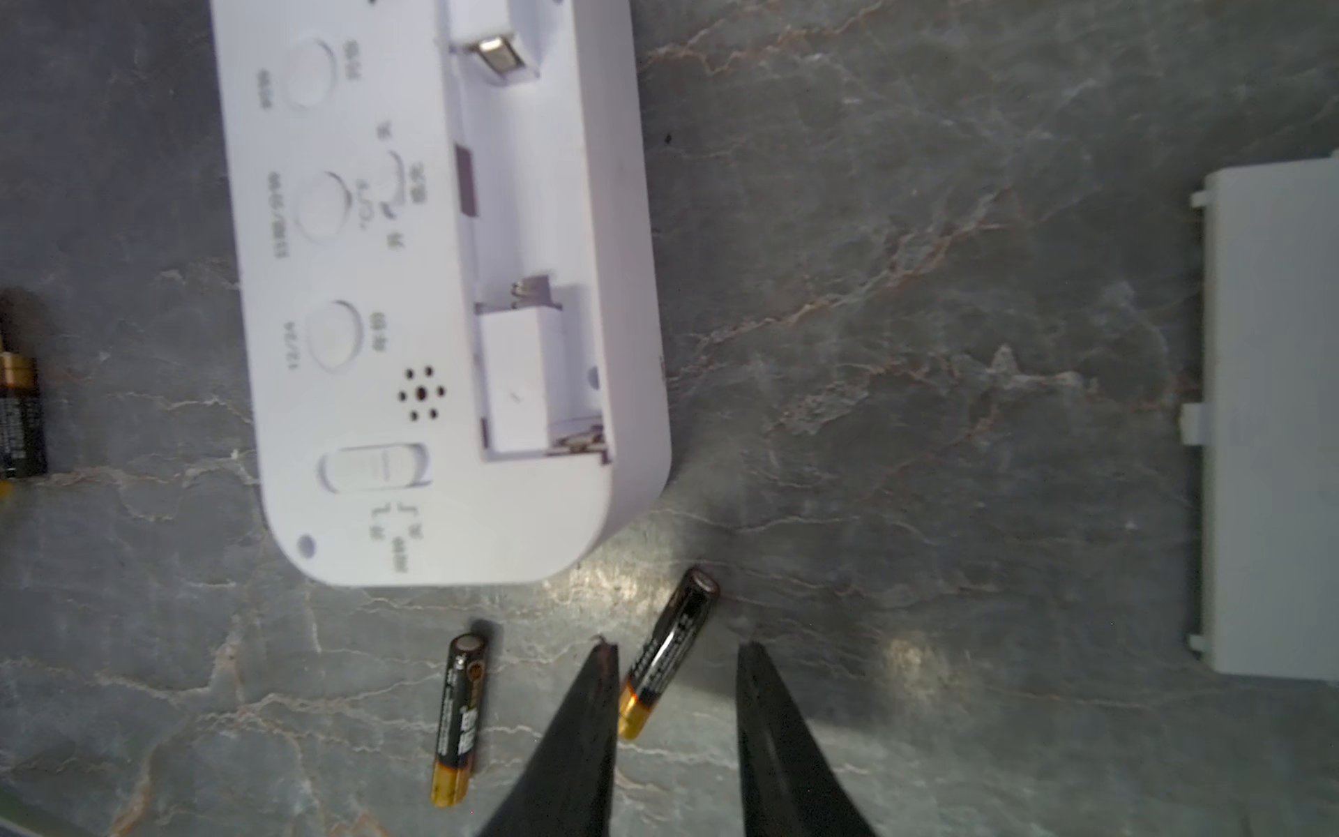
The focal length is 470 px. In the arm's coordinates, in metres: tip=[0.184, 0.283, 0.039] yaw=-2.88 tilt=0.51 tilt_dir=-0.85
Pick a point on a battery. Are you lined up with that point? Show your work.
Battery: pixel (685, 614)
Where the gripper would land: (696, 624)
Error right in the image ~ -0.003 m
Error up in the image ~ 0.003 m
Image right, in the arm's axes = (cos(yaw), sin(yaw)) = (cos(-2.88), sin(-2.88)) = (-0.966, -0.259)
Image up, in the arm's axes = (-sin(yaw), cos(yaw)) = (0.259, -0.966)
Move = error right * image right + error up * image up = -0.003 * (-0.966, -0.259) + 0.003 * (0.259, -0.966) = (0.004, -0.002) m
New position = tip + move = (0.184, 0.283) + (0.004, -0.002) = (0.188, 0.281) m
Distance to move = sqrt(0.004**2 + (-0.002)**2) = 0.004 m
Lined up (within 0.02 m)? 0.004 < 0.02, so yes
